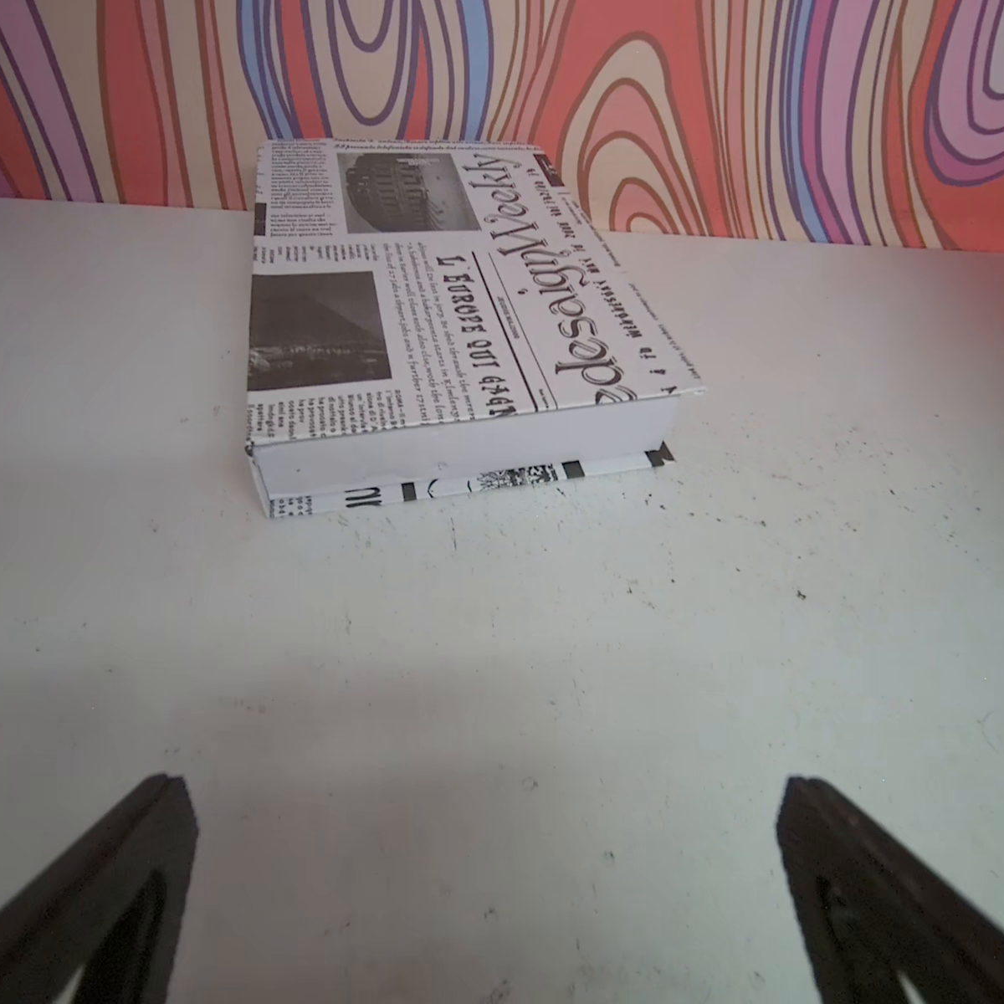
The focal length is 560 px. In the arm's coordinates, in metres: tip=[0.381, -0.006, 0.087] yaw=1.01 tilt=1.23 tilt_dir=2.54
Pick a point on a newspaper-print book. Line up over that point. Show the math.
Newspaper-print book: pixel (458, 340)
Where the gripper would land: (484, 903)
Offset right in the picture ≈ -0.020 m
Offset up in the picture ≈ 0.177 m
Picture right, in the arm's axes = (cos(yaw), sin(yaw)) = (cos(1.01), sin(1.01)) = (0.532, 0.847)
Picture up, in the arm's axes = (-sin(yaw), cos(yaw)) = (-0.847, 0.532)
Move = offset right × picture right + offset up × picture up = -0.020 × (0.532, 0.847) + 0.177 × (-0.847, 0.532) = (-0.161, 0.077) m
New position = tip + move = (0.381, -0.006) + (-0.161, 0.077) = (0.220, 0.071) m
Length of the move = √((-0.161)² + 0.077²) = 0.178 m
Lined up before moving (within 0.02 m)? 0.178 ≥ 0.02, so no
